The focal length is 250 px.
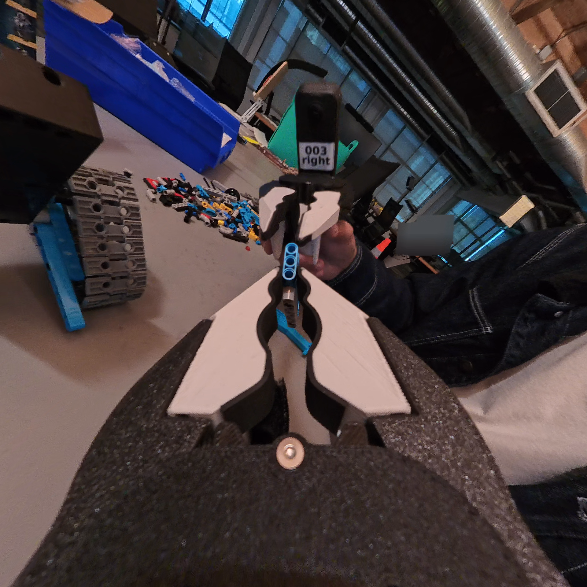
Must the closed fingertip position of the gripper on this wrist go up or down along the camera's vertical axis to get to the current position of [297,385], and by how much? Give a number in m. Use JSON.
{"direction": "down", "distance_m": 0.112}

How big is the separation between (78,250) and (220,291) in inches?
5.43

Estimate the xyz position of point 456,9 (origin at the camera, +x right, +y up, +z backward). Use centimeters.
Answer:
(166.7, 290.7, -252.2)

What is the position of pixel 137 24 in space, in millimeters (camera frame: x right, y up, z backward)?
(-221, 380, -349)

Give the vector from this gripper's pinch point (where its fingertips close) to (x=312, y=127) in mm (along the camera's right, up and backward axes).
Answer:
(19, 156, -100)

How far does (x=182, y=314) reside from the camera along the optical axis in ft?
0.76

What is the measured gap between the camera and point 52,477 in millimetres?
118

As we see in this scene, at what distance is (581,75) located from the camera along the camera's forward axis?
9.665 feet

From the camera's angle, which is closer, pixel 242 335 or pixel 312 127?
pixel 242 335

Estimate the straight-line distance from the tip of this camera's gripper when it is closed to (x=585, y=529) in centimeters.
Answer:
32.4

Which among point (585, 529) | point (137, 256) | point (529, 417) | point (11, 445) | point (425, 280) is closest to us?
point (11, 445)

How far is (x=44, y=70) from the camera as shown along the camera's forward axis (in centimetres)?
9.2

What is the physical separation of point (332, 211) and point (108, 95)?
48.5cm

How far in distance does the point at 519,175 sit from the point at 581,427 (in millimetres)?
6174

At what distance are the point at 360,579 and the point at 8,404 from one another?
18.0 cm

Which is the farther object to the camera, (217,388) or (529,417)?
(529,417)

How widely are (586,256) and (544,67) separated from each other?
4.02 m

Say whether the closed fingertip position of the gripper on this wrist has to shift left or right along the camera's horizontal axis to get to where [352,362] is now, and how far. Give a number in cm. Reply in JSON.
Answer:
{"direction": "right", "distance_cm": 1.9}

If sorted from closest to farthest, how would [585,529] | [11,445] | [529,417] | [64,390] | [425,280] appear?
1. [11,445]
2. [64,390]
3. [585,529]
4. [529,417]
5. [425,280]

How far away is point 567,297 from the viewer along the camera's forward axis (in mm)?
299

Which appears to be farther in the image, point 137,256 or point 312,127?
point 312,127

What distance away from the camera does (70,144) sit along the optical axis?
0.337 ft

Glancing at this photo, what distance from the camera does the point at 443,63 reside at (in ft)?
12.48

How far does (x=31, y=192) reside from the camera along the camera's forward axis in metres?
0.13

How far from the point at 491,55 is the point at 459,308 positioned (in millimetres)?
3906

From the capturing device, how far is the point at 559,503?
212mm

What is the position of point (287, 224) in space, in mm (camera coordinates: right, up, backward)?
(-6, 70, -251)
